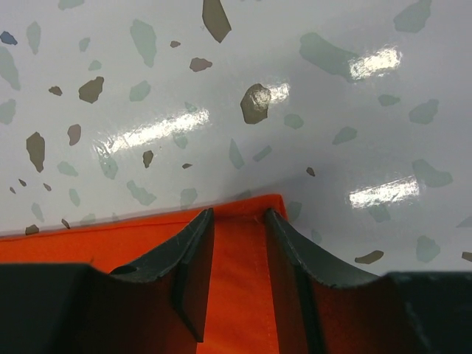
Question: Guess how far the orange cloth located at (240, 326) is from the lens. Roughly is fine.
Answer: About 18 centimeters

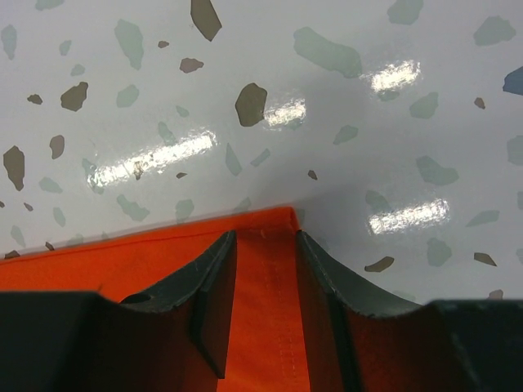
Question: Guess how far the orange cloth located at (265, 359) is from the lens. Roughly is fine.
Answer: About 18 centimeters

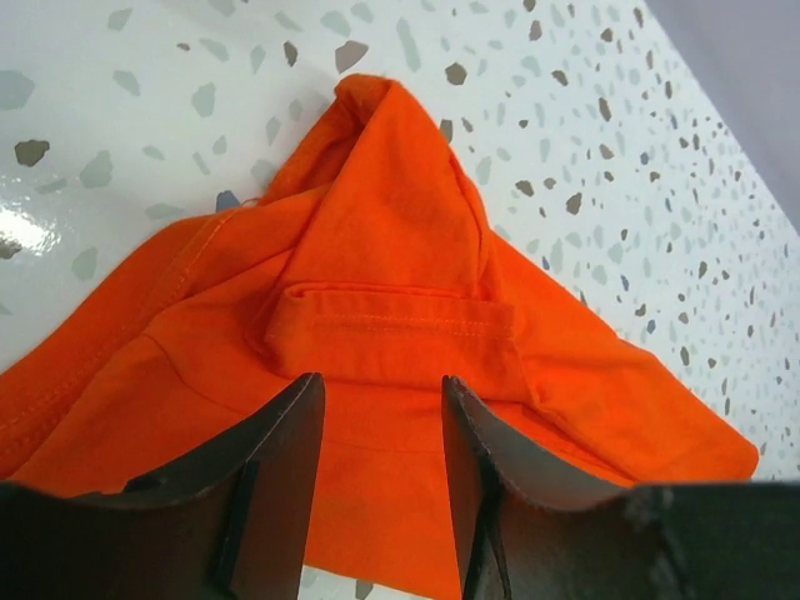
Question: Guess how far the orange cloth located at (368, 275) is from the lens. Roughly is fine.
Answer: About 24 centimeters

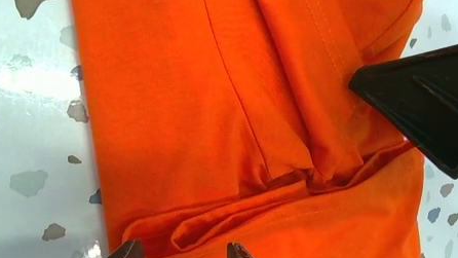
Question: Guess how far the orange cloth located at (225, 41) is from the lens. Roughly is fine.
Answer: About 21 centimeters

